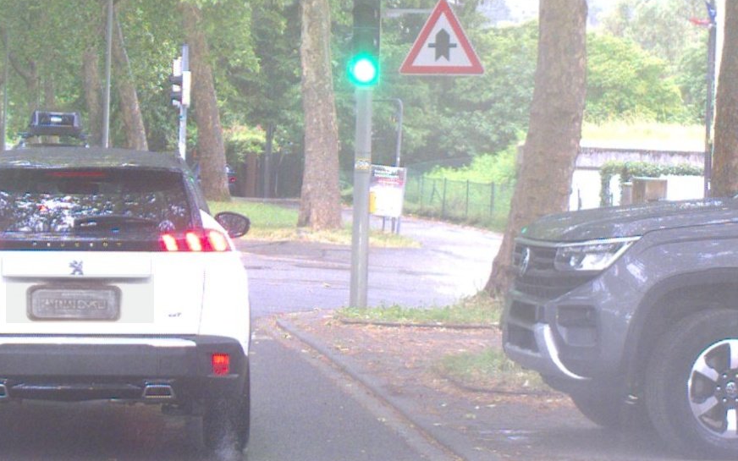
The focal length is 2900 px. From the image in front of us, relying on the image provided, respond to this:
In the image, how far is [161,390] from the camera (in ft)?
45.5

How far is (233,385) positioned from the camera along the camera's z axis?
13912 millimetres

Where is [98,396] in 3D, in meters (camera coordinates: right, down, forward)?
(-1.29, 0.79, 13.84)

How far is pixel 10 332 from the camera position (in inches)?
545

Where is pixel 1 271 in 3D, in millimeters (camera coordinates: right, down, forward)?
(-1756, 193, 13781)

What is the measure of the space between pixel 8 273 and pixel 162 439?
1.09 metres

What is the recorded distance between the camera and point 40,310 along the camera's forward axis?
1378 cm

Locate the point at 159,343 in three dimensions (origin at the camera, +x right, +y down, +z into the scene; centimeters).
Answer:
(-100, 53, 1387)

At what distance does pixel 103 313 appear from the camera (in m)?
13.8

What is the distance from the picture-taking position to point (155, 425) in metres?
14.0

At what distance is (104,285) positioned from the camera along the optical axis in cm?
1382

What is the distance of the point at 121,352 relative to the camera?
1374 centimetres

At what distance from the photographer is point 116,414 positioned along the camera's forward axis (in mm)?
14087
